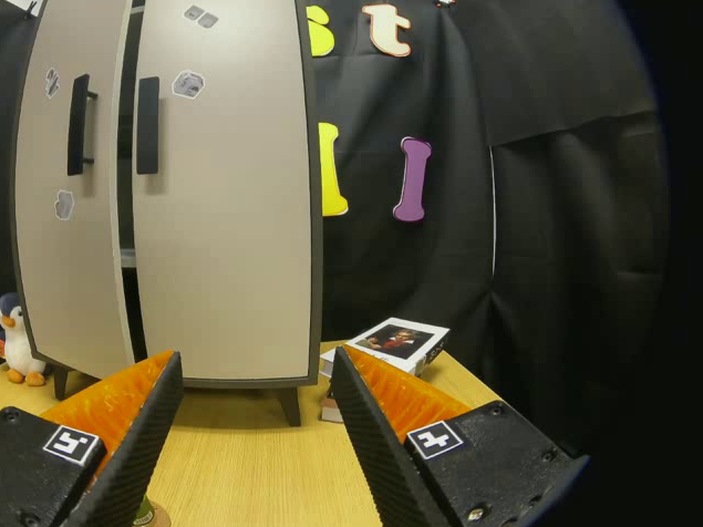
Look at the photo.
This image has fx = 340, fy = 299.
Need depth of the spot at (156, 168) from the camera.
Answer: approx. 30.3 cm
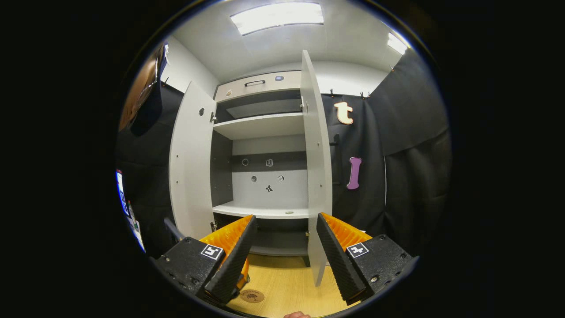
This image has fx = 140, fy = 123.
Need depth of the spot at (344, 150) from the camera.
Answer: approx. 90.5 cm
